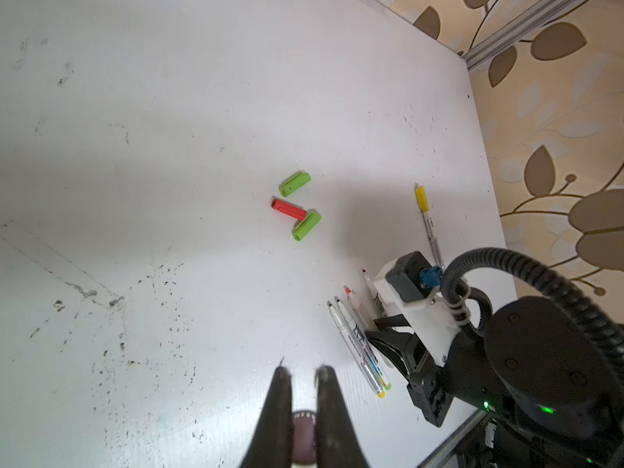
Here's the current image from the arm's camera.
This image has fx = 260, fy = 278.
* **Distance (the red cap near (289, 208), pixel (139, 376)):** 19 cm.
* **distance from camera to pixel (325, 127):** 35 cm.
* **the red cap near (289, 208) depth value:** 29 cm.
* **pixel (38, 53) observed depth:** 19 cm.
* **d_depth(pixel (206, 423), pixel (319, 416)):** 14 cm.
* **estimated depth of pixel (452, 201):** 51 cm.
* **depth of pixel (335, 123):** 36 cm.
